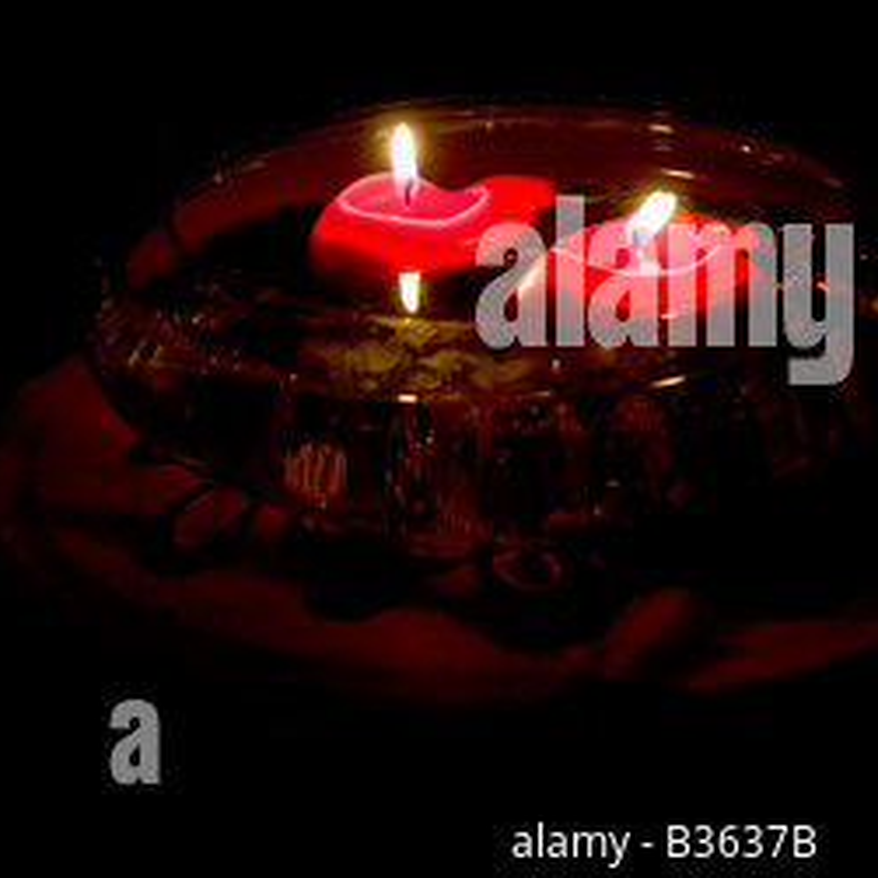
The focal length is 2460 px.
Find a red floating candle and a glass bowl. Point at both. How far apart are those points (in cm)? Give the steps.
Red floating candle: at (648, 264), depth: about 53.3 cm
Glass bowl: at (473, 404), depth: about 50.0 cm
Difference across the image: about 4.6 cm
Depth difference = 53.3 - 50.0 = 3.3 cm
Straight-line distance = sqrt(difference across the image^2 + depth difference^2) = sqrt(4.6^2 + 3.3^2) = 5.7 cm
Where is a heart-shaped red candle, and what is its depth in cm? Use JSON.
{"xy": [414, 222], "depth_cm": 55.7}
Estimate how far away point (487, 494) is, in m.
0.501
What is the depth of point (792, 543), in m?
0.532
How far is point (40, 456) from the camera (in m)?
0.565
